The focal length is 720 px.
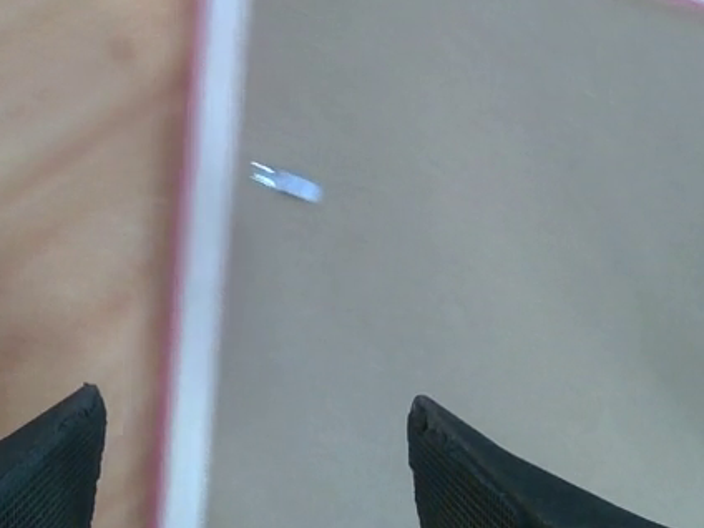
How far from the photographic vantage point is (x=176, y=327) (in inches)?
10.07

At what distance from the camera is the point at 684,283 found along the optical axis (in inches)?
14.08

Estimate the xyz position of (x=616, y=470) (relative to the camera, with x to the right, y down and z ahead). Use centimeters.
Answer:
(11.7, 9.3, 33.1)

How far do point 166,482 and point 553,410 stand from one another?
0.553ft

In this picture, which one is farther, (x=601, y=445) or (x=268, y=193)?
(x=601, y=445)

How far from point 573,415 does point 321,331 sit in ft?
0.408

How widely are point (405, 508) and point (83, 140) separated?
0.617 ft

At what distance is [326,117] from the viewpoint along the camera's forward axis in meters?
0.292

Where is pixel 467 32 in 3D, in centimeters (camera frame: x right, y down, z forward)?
(4.9, -10.0, 32.8)

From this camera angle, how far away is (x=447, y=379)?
299 mm

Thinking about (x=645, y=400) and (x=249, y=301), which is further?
(x=645, y=400)

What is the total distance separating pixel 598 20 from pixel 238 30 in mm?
180

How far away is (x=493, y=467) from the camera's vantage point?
0.102m

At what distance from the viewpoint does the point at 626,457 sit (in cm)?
33.4

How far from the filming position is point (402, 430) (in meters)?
0.288

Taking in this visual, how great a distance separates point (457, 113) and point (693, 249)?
0.448ft

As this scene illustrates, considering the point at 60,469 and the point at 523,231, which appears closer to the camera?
the point at 60,469

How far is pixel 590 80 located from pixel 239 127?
0.175 m

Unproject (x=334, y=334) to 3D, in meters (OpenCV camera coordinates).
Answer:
(-0.008, 0.027, 0.279)

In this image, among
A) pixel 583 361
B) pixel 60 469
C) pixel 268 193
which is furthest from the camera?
pixel 583 361

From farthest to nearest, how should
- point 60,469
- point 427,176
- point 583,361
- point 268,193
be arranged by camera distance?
point 583,361
point 427,176
point 268,193
point 60,469

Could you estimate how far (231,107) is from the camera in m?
0.275

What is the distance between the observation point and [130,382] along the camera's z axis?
24.9 cm
